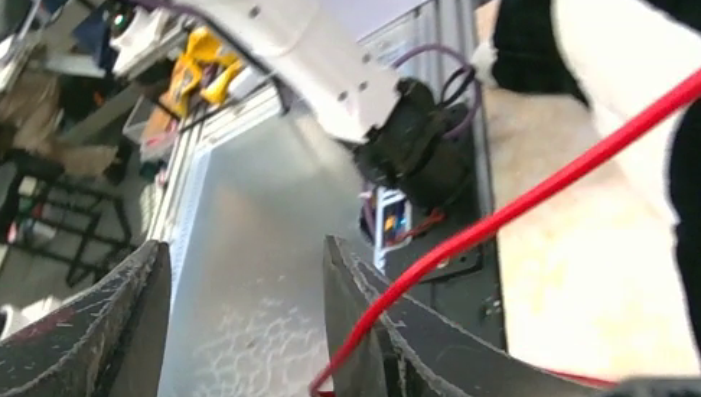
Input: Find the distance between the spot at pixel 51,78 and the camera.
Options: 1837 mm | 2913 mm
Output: 2913 mm
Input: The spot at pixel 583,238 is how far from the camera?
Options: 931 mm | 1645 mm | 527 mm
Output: 527 mm
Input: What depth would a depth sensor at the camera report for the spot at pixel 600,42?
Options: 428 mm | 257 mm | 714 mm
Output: 428 mm
